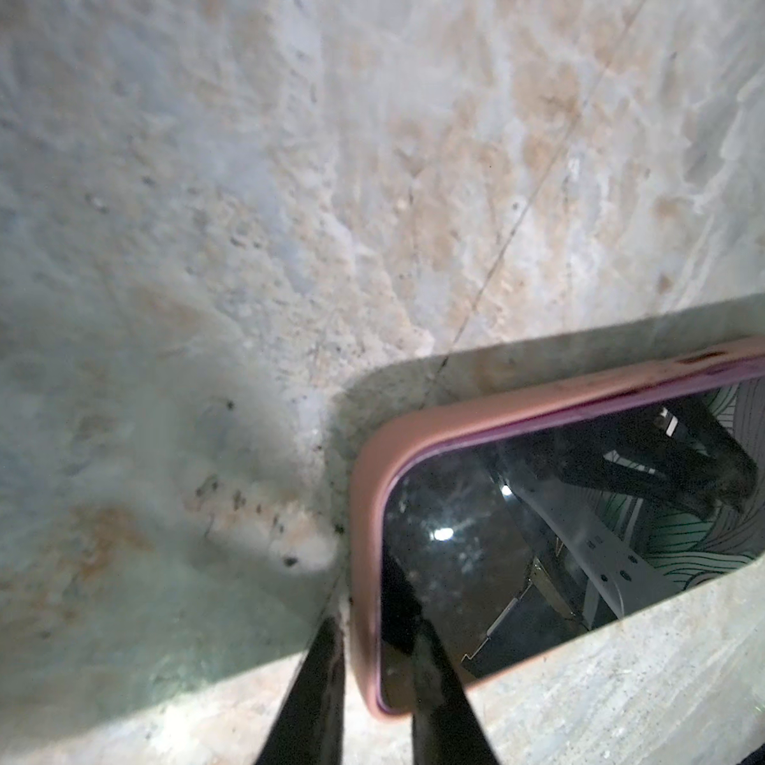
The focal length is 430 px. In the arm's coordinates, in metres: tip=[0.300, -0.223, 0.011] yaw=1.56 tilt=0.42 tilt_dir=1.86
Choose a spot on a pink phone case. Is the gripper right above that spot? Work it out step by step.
Pink phone case: at (497, 413)
Where the gripper would land: (368, 641)
Error right in the picture ~ 0.026 m
Error up in the picture ~ 0.048 m
Picture right, in the arm's axes = (cos(yaw), sin(yaw)) = (cos(1.56), sin(1.56)) = (0.011, 1.000)
Picture up, in the arm's axes = (-sin(yaw), cos(yaw)) = (-1.000, 0.011)
Move = error right * picture right + error up * picture up = 0.026 * (0.011, 1.000) + 0.048 * (-1.000, 0.011) = (-0.048, 0.027) m
New position = tip + move = (0.300, -0.223) + (-0.048, 0.027) = (0.252, -0.196) m
Distance to move = sqrt((-0.048)**2 + 0.027**2) = 0.055 m
Lined up (within 0.02 m)? 0.055 >= 0.02, so no
